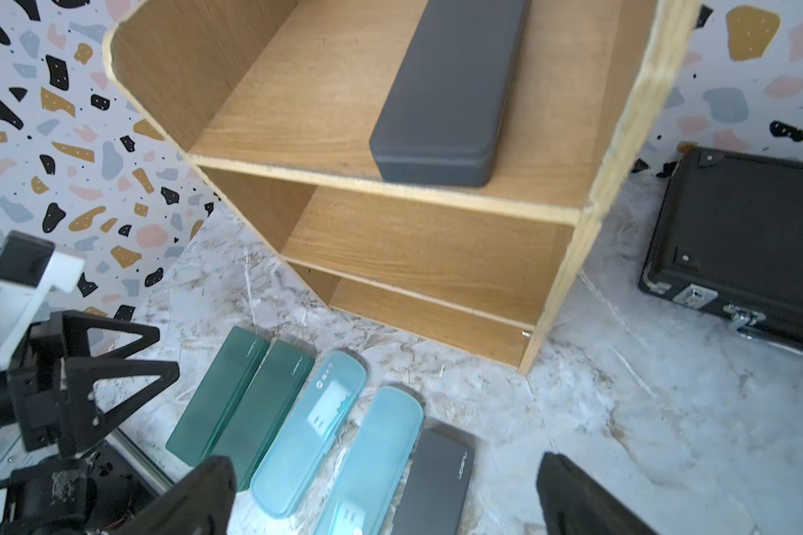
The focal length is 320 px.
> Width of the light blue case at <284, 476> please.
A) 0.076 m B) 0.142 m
A)
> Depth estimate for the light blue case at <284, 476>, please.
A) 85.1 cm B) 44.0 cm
B)
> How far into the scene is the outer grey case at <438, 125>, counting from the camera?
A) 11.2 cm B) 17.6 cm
B)
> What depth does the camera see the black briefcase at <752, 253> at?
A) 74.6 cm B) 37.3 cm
B)
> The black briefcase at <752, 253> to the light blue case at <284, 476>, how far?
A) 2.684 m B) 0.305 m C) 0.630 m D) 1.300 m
C)
